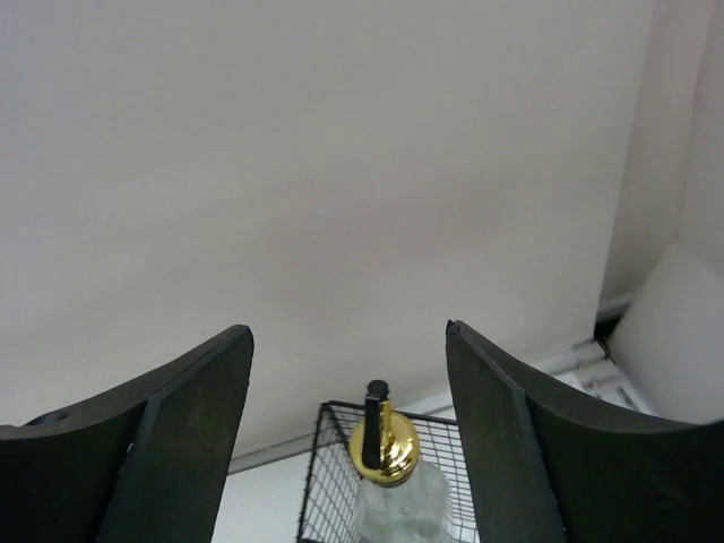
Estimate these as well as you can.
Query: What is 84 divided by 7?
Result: It's 12.
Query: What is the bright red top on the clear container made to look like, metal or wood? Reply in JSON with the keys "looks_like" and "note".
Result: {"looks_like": "metal", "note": "The top is gold with a black part, not bright red."}
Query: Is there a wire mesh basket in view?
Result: Yes, there is.
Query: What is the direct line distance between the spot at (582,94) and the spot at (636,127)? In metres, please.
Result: 0.073 m
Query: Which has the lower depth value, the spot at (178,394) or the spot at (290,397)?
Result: the spot at (178,394)
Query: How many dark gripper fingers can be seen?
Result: There are two dark gripper fingers.
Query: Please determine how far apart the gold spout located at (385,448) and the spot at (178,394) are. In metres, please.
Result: 0.138 m
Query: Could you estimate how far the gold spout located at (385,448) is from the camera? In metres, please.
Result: 0.207 m
